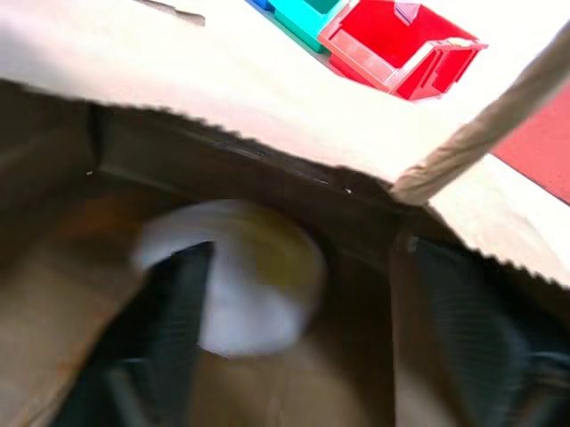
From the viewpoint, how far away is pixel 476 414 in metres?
0.067

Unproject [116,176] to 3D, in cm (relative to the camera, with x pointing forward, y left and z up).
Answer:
(19.0, 9.0, 2.0)

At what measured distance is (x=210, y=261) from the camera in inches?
3.84

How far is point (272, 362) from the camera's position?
146mm

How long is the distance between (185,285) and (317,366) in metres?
0.094

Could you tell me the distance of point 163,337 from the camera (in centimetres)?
6.4

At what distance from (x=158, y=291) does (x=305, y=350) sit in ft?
0.324

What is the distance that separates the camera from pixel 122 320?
0.064 metres

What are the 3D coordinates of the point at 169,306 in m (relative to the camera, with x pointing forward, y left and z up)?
(0.068, 0.021, -0.018)

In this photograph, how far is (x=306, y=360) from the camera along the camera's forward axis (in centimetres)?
15.0

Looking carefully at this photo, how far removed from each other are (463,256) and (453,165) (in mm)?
30

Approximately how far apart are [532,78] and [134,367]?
76mm

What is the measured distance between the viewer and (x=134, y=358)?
0.190 feet

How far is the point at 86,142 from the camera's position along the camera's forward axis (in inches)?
7.18

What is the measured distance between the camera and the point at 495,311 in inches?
2.52

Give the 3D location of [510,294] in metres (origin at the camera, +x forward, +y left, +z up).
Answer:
(0.067, -0.044, -0.016)
